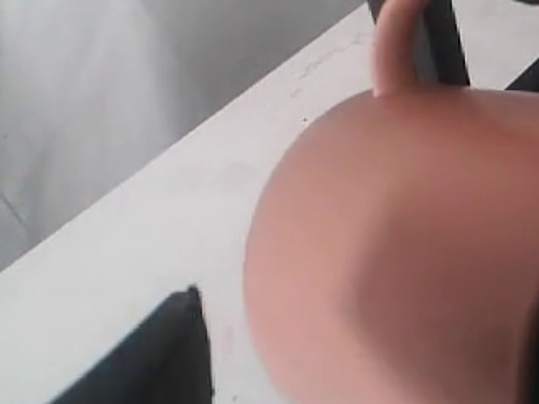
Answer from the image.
Robot: what's my move to the pink mug located at [462, 266] in my own frame, on all axes? right: 13 millimetres, up: 12 millimetres and forward: 3 millimetres
